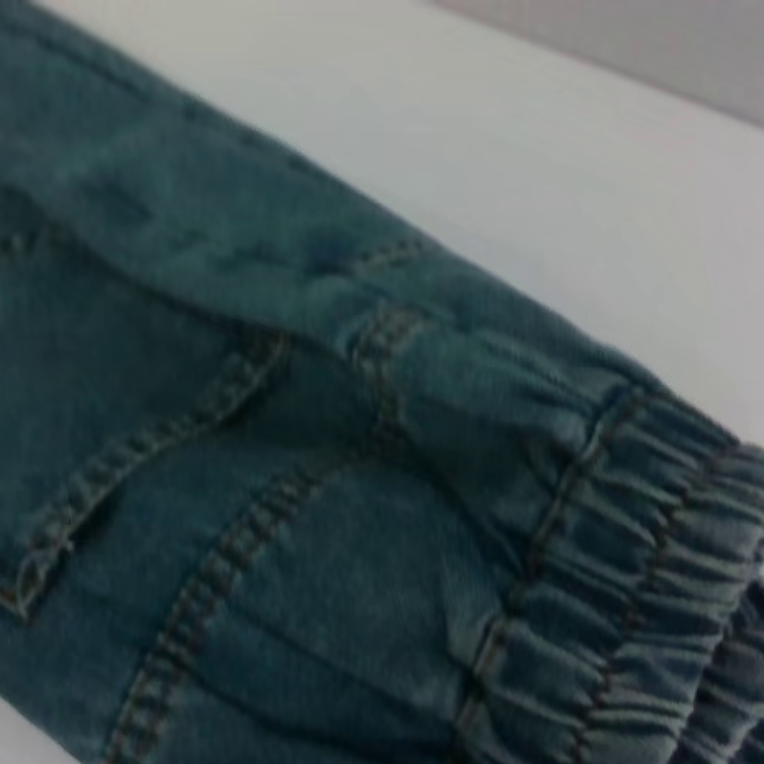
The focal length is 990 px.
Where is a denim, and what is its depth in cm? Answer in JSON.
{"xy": [359, 471], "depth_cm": 24.9}
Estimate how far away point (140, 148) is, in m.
0.341
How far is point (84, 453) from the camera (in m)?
0.262
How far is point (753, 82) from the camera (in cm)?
32.6
